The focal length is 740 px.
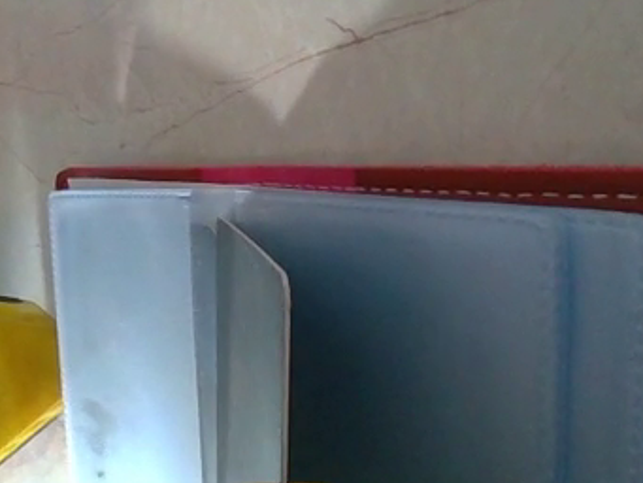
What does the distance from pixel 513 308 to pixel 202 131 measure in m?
0.079

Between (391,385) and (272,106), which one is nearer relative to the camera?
(391,385)

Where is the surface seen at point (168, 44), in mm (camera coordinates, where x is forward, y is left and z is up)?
(151, 32, 41)

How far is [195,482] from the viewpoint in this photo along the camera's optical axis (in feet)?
0.463

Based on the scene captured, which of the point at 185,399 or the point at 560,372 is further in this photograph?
the point at 185,399

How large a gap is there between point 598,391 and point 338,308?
4.1cm

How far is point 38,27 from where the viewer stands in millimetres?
199

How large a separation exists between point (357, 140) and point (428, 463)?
49 mm

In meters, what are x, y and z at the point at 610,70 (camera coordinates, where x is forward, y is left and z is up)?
(0.086, -0.032, 0.019)

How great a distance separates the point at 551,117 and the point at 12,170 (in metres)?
0.179

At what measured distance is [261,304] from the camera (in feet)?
0.347

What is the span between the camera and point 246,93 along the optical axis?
0.134m

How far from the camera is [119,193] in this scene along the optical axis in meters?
0.147

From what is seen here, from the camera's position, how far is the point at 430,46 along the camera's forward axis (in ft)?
0.339

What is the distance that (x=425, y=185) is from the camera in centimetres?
10.6

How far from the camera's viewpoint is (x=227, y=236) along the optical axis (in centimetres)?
12.5

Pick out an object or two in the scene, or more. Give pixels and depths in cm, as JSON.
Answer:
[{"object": "card", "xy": [255, 361], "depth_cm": 11.0}]

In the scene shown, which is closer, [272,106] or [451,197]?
[451,197]
